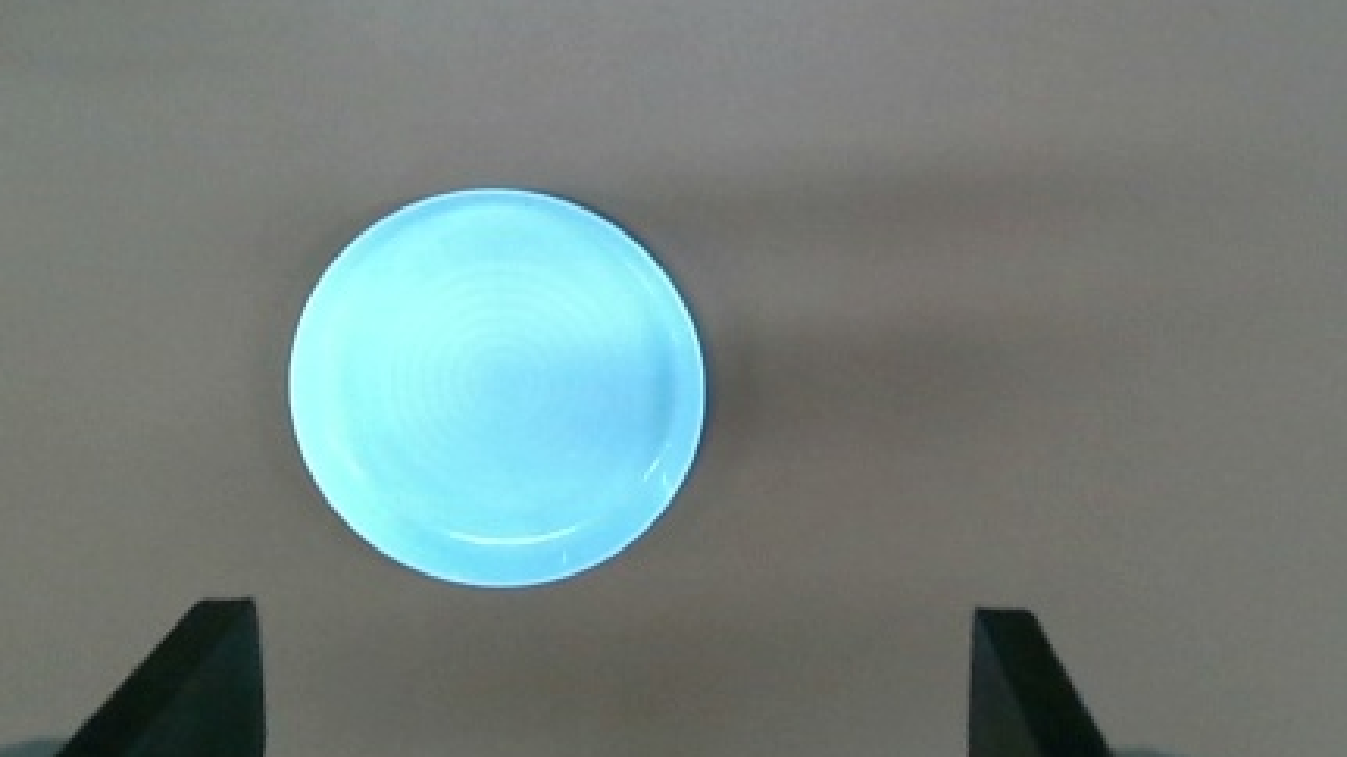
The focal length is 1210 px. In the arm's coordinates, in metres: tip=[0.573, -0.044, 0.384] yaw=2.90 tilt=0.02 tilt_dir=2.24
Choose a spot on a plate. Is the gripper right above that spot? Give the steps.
Plate: at (495, 351)
Spot straight below the gripper: (661, 221)
Gap right in the image: about -0.077 m
Gap up in the image: about -0.058 m
Image right, in the arm's axes = (cos(yaw), sin(yaw)) = (cos(2.90), sin(2.90)) = (-0.971, 0.239)
Image up, in the arm's axes = (-sin(yaw), cos(yaw)) = (-0.239, -0.971)
Move = gap right * image right + gap up * image up = -0.077 * (-0.971, 0.239) + (-0.058) * (-0.239, -0.971) = (0.089, 0.038) m
Target = tip + move = (0.573, -0.044) + (0.089, 0.038) = (0.662, -0.006) m
Distance to move = sqrt(0.089^2 + 0.038^2) = 0.097 m
Lined up (within 0.02 m)? 0.097 >= 0.02, so no
